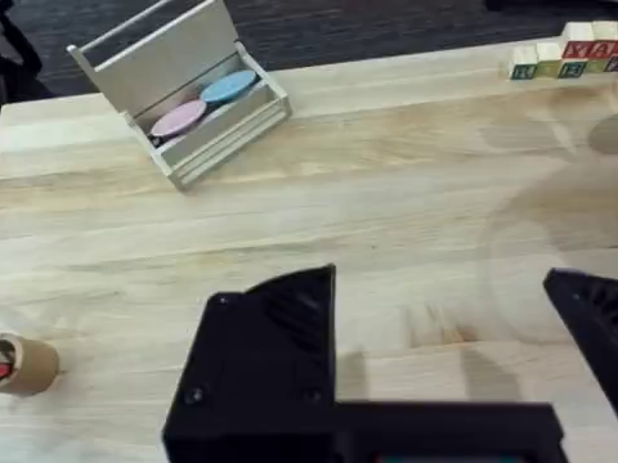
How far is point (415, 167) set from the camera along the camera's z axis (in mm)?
588

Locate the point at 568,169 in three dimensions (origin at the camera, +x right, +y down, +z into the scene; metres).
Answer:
(0.317, -0.076, 0.556)

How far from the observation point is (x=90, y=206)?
0.638 m

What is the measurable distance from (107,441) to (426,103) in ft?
1.824

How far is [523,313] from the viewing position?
49.8cm

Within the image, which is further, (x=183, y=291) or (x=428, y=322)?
(x=183, y=291)

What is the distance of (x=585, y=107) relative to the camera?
0.586 m

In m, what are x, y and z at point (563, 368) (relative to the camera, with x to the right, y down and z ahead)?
(0.264, 0.142, 0.470)

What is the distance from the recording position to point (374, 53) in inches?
67.98

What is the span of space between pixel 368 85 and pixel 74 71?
1.660 metres

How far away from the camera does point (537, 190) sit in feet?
1.806

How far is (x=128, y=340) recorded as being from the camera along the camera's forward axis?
0.555 metres

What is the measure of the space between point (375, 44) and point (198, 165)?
1.333m

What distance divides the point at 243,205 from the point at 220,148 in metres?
0.087

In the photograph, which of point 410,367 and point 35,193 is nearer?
point 410,367

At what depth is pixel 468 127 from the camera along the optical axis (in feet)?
1.967

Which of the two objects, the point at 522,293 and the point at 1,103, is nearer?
the point at 522,293

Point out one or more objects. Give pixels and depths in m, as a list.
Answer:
- grey tiered tray organiser [187, 89]: 0.647 m
